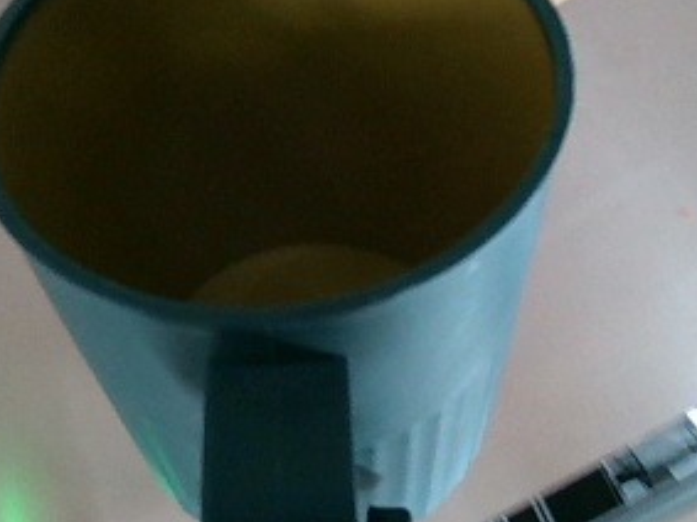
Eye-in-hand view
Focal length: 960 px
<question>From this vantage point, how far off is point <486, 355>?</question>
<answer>13.9 cm</answer>
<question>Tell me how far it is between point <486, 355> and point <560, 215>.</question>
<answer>74.9 cm</answer>
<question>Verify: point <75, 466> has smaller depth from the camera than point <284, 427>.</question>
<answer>no</answer>
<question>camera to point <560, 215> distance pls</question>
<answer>86.6 cm</answer>
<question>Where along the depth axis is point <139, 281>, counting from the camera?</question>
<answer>18.7 cm</answer>
